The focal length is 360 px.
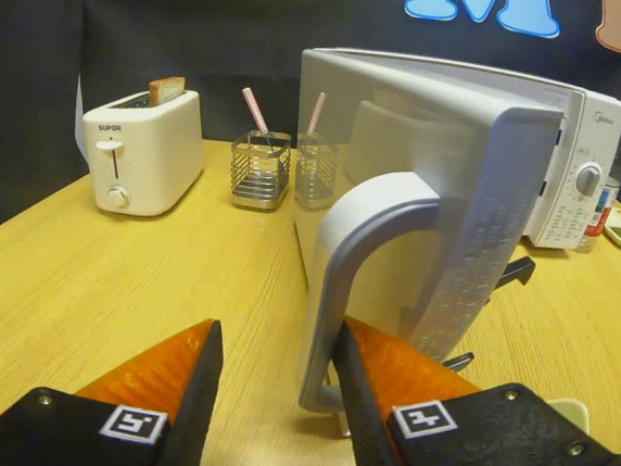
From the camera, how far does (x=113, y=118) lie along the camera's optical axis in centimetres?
37.2

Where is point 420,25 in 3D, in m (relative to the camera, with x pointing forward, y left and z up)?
(0.595, -0.245, 0.480)

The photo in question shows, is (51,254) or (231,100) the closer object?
(51,254)

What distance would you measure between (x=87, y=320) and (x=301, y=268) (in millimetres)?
230

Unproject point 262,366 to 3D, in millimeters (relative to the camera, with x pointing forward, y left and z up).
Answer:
(268, 36, -125)

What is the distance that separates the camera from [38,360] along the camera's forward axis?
22.2cm

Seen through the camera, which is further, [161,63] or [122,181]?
[161,63]

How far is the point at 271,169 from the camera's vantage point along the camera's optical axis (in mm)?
505

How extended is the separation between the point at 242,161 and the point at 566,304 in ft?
1.581

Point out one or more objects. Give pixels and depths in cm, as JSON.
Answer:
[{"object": "tabletop", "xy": [91, 291], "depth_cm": 31.6}]

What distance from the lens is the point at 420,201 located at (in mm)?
109

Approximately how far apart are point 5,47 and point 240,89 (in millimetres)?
593

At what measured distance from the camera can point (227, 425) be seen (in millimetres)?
215

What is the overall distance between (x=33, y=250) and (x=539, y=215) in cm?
65.5

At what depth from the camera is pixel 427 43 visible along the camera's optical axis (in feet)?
2.021

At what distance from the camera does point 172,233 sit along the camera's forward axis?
43.3cm

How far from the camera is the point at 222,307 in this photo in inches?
12.79

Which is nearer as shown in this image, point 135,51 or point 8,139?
point 8,139
